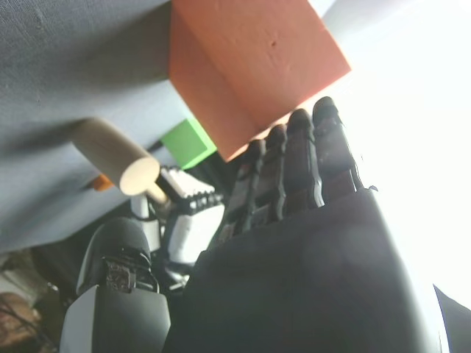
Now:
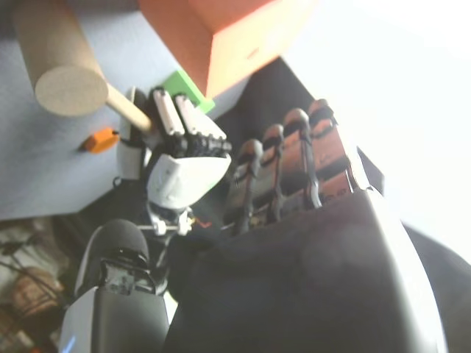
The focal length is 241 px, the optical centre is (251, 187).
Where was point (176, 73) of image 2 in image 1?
[185, 121]
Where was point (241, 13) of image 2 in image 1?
[274, 119]
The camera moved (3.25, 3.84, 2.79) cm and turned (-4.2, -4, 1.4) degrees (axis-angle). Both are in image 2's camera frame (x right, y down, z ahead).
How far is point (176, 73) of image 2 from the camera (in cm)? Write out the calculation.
Same point in image 1: (185, 121)
Lens distortion: small
Without the rotation = (185, 121) rotated by (4.2, 4, -1.4) degrees = (200, 104)
Shift in y = 104 - 73 = 31 px
Pixels from centre = 104 - 187 = -83 px
Depth = (focal length * move down - pixels from centre * move ahead) / shift = (241 * 3.84 - (-83) * 2.79) / 31 = (925.44 - (-231.57)) / 31 = 1157.01 / 31 = 37.3 cm
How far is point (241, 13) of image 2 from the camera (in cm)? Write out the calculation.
Same point in image 1: (274, 119)
Lens distortion: small
Without the rotation = (274, 119) rotated by (4.2, 4, -1.4) degrees = (290, 98)
Shift in y = 98 - 13 = 85 px
Pixels from centre = 98 - 187 = -89 px
Depth = (focal length * move down - pixels from centre * move ahead) / shift = (241 * 3.84 - (-89) * 2.79) / 85 = (925.44 - (-248.31)) / 85 = 1173.75 / 85 = 13.8 cm
